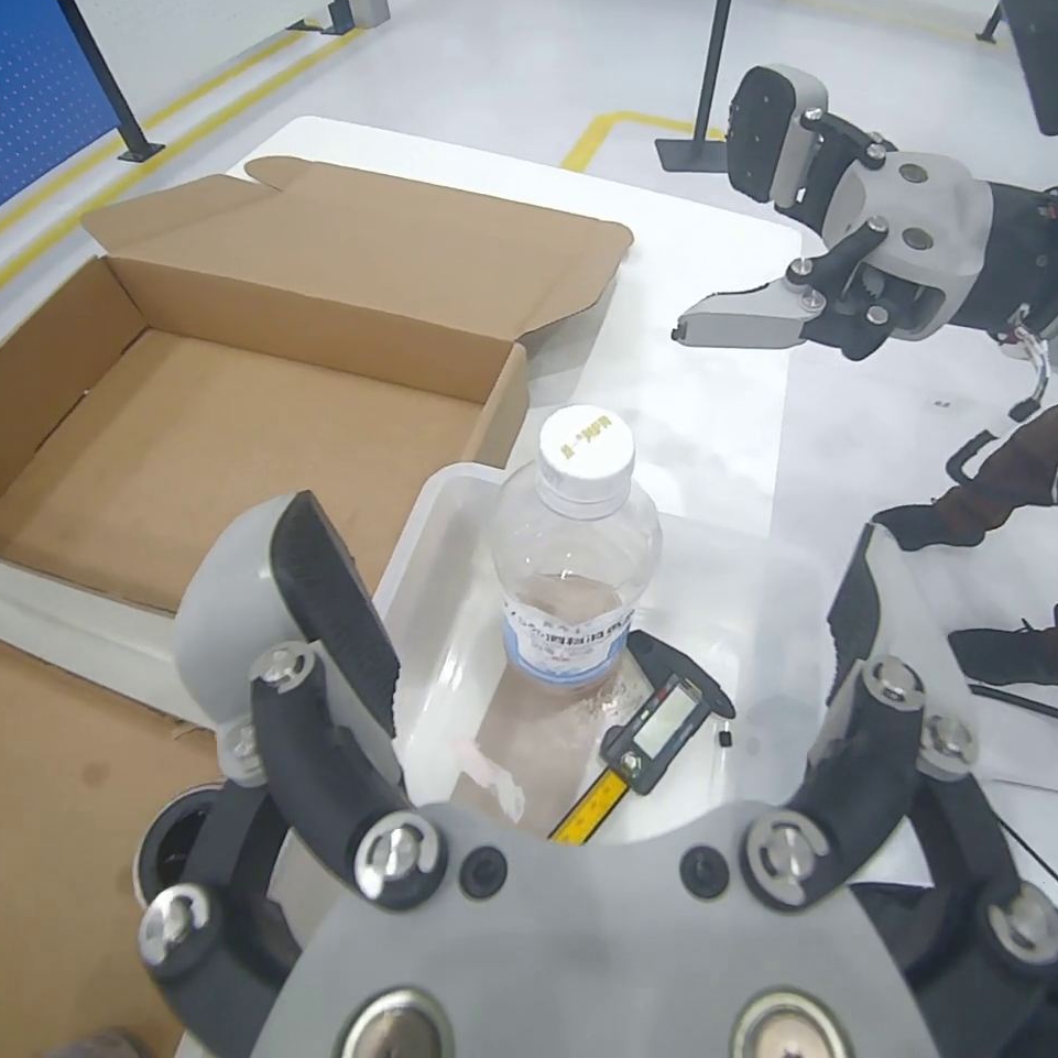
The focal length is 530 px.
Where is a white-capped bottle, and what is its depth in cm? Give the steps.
Location: (577, 543)
Edges: (494, 558), (659, 535)
Size in the image = √((659 - 494)² + (558 - 535)²) = 167 px
Actual size ≈ 6.2 cm
Distance from the camera = focal length × actual size / size in the image = 530 × 6.2 / 167 = 19.7 cm
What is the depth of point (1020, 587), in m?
1.161
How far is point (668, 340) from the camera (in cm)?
45.0
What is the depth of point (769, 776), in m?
0.250
